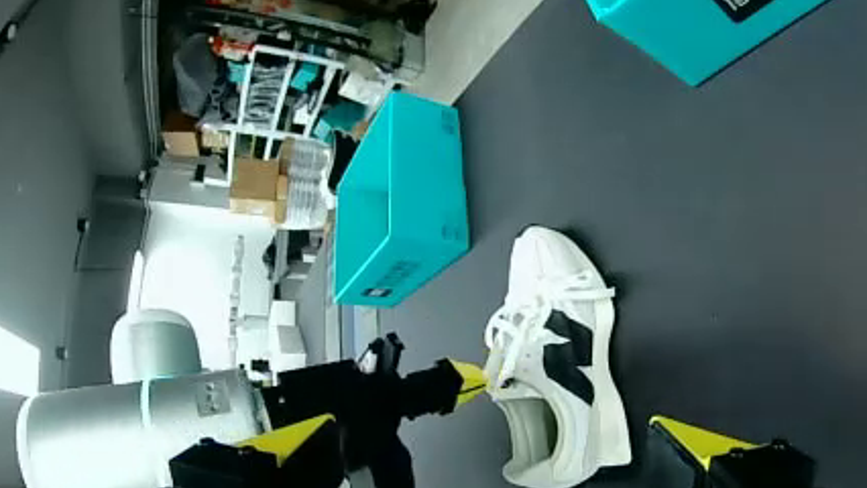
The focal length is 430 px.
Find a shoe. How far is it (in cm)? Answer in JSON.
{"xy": [554, 389], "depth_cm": 38.0}
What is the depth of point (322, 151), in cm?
292.4
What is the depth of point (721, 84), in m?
0.337
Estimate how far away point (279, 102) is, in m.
3.304
